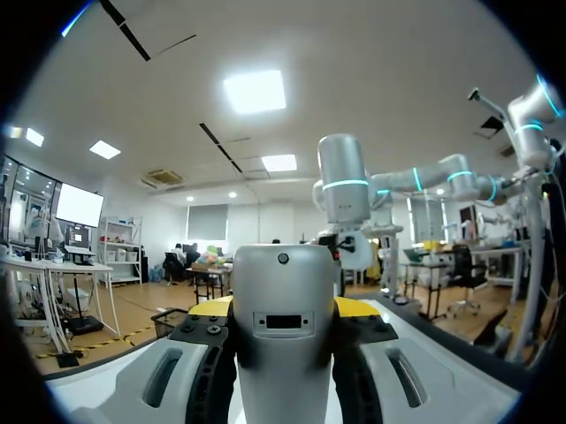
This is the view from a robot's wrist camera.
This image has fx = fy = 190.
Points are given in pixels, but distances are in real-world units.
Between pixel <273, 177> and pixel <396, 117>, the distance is 2.857 m.
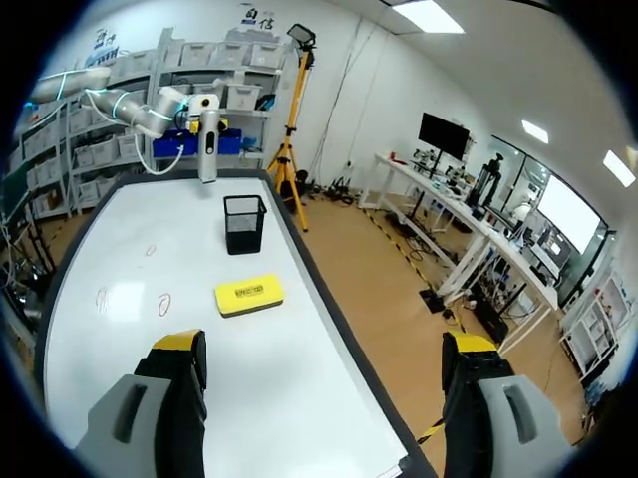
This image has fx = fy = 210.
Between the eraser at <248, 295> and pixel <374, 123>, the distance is 2.973 m.
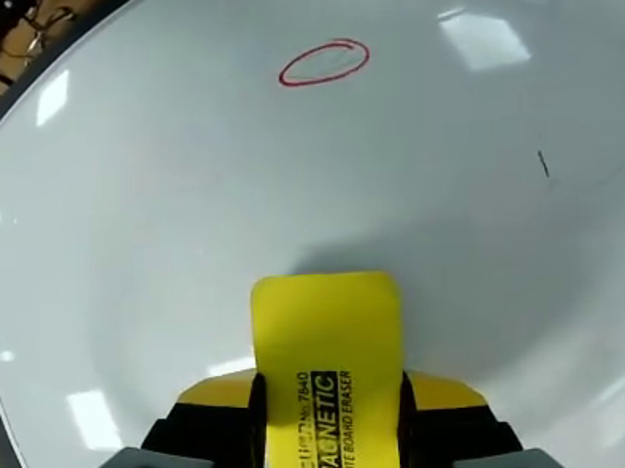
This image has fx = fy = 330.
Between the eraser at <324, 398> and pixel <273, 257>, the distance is 0.062 m.
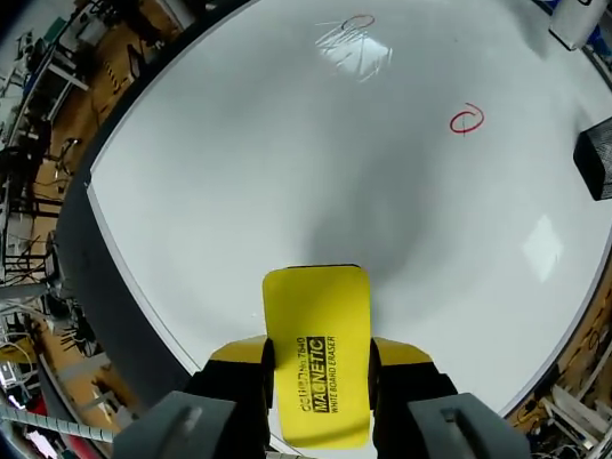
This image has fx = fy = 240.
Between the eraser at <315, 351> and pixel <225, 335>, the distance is 0.126 m.
